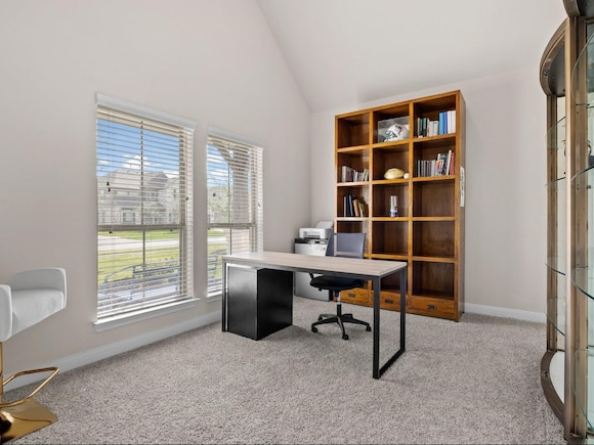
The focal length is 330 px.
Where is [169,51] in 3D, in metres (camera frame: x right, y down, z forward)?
(-1.15, -1.55, 3.07)

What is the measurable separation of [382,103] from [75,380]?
14.1ft

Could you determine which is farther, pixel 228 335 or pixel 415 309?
pixel 415 309

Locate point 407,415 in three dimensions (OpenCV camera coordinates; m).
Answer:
(0.60, 1.05, 1.79)

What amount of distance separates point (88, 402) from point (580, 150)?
295 centimetres

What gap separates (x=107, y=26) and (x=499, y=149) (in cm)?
389

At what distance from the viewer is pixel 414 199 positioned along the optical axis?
3890 mm

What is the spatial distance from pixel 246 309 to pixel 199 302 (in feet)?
2.04

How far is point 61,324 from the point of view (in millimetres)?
2414

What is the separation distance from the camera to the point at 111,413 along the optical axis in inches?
73.8

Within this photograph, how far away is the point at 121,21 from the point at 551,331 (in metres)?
4.13

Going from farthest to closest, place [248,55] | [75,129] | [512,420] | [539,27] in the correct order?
[248,55], [539,27], [75,129], [512,420]

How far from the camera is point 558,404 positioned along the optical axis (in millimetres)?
1767

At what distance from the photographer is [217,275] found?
3607 mm

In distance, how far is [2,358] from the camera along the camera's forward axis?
1958 millimetres

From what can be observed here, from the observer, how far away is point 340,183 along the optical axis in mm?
4372

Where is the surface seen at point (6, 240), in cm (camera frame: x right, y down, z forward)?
(-182, 12, 217)

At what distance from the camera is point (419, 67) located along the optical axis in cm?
385

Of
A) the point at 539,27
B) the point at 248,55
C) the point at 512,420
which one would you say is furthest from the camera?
the point at 248,55

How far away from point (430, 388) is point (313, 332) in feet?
4.03

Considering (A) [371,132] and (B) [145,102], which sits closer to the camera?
(B) [145,102]

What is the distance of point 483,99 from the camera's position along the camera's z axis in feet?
12.1

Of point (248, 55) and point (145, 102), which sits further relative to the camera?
point (248, 55)
